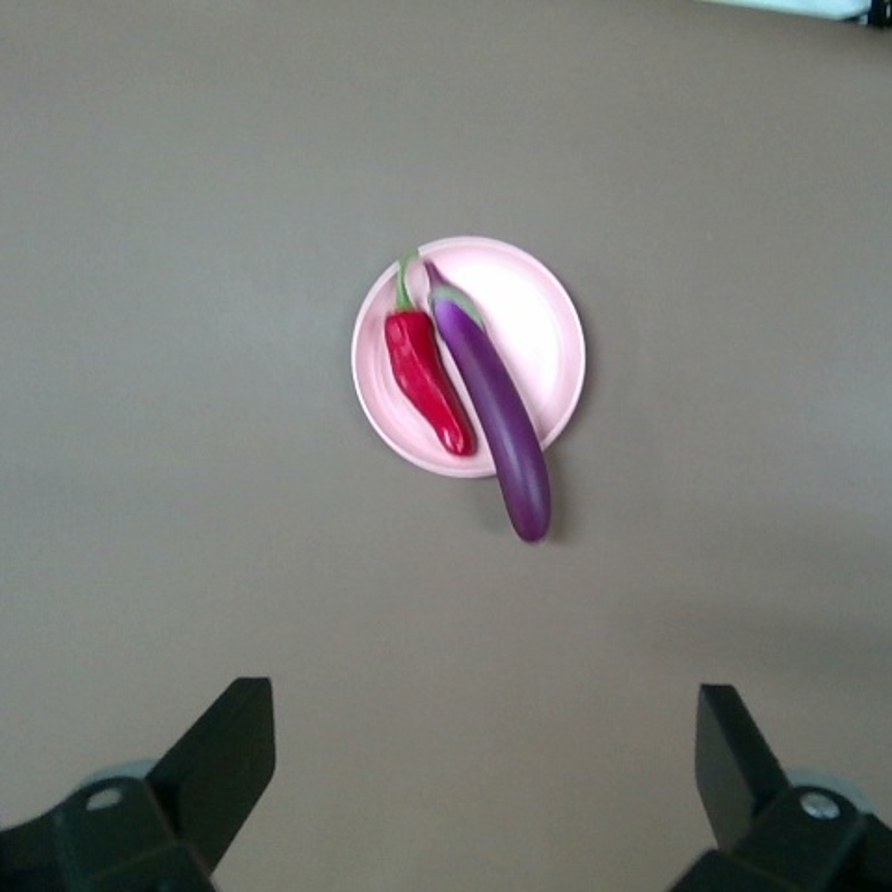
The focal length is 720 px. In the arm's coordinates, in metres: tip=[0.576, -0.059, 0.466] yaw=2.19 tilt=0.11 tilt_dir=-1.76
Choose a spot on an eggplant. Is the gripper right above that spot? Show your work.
Eggplant: pixel (502, 417)
Where the gripper would land: (564, 521)
Error right in the picture ~ -0.044 m
Error up in the picture ~ 0.090 m
Picture right, in the arm's axes = (cos(yaw), sin(yaw)) = (cos(2.19), sin(2.19)) = (-0.580, 0.814)
Picture up, in the arm's axes = (-sin(yaw), cos(yaw)) = (-0.814, -0.580)
Move = error right * picture right + error up * picture up = -0.044 * (-0.580, 0.814) + 0.090 * (-0.814, -0.580) = (-0.048, -0.088) m
New position = tip + move = (0.576, -0.059) + (-0.048, -0.088) = (0.528, -0.147) m
Length of the move = sqrt((-0.048)**2 + (-0.088)**2) = 0.100 m
Lined up (within 0.02 m)? 0.100 >= 0.02, so no
